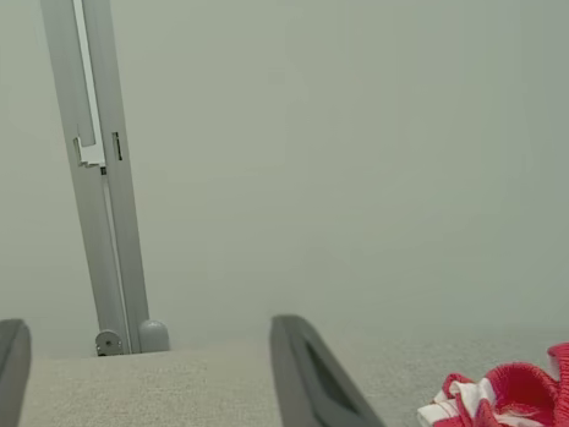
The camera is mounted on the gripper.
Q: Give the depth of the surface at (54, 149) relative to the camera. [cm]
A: Its depth is about 71.9 centimeters.
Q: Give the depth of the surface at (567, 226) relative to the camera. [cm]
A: Its depth is about 83.8 centimeters.
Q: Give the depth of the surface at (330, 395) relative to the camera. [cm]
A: Its depth is about 9.4 centimeters.
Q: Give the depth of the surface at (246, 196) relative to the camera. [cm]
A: Its depth is about 77.4 centimeters.
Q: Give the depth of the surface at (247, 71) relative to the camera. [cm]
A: Its depth is about 73.5 centimeters.
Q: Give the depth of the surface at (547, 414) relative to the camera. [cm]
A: Its depth is about 32.1 centimeters.
